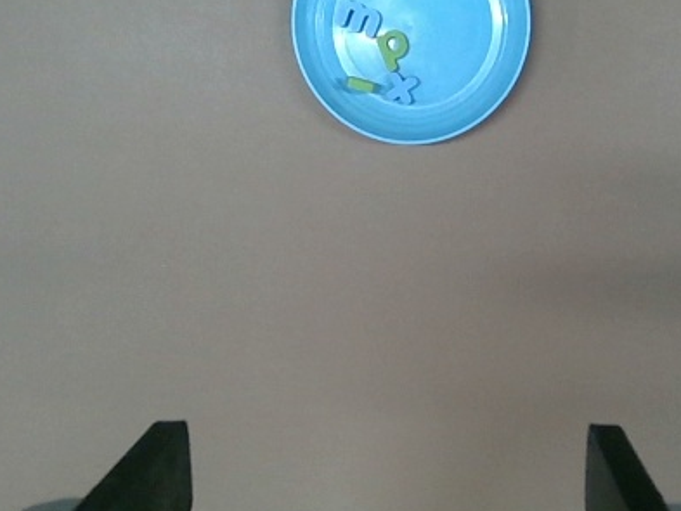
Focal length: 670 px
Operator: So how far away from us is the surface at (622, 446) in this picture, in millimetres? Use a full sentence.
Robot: In this image, the depth of the surface at (622, 446) is roughly 135 mm.
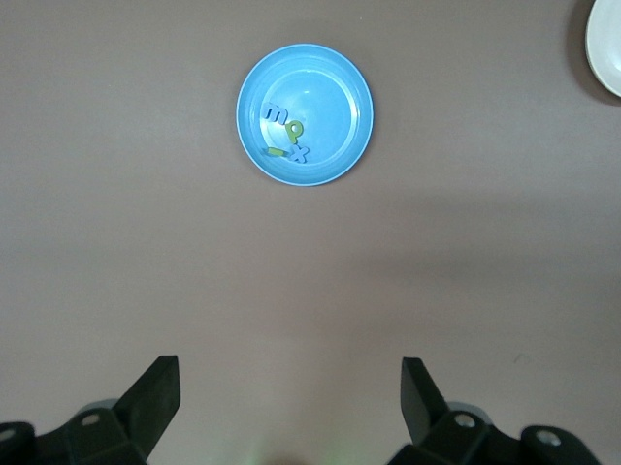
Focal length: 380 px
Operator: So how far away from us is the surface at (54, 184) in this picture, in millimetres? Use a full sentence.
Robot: In this image, the depth of the surface at (54, 184) is roughly 600 mm.
